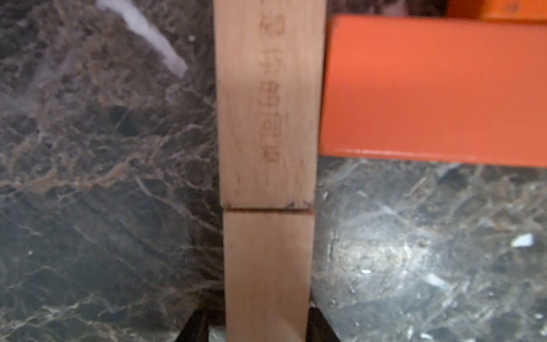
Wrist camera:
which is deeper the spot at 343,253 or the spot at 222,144 the spot at 343,253
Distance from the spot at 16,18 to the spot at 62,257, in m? 0.071 meters
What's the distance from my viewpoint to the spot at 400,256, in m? 0.091 meters
